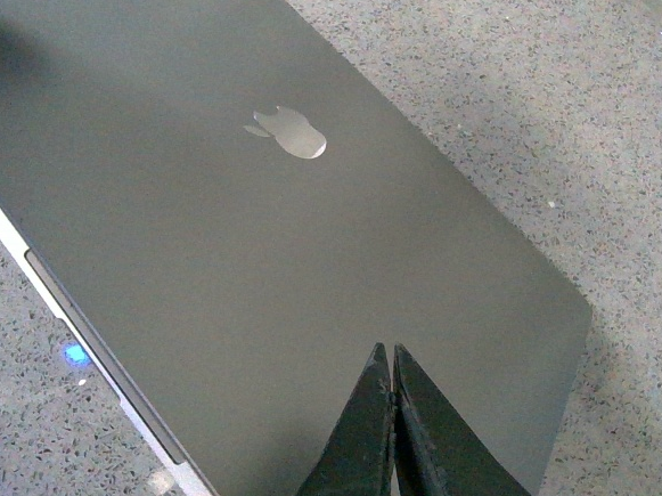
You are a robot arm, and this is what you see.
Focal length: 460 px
* **the spot at pixel (637, 259) z distance from camera (millimetres):** 261
* **the spot at pixel (56, 399) vs the spot at pixel (488, 140) closest:** spot at pixel (56, 399)
* **the spot at pixel (276, 295) camera distance (millimetres):** 186
* **closer to viewer the spot at pixel (45, 53) vs the spot at pixel (564, 62):** spot at pixel (45, 53)
* **the spot at pixel (573, 43) distance from viewpoint (millimetres):** 307
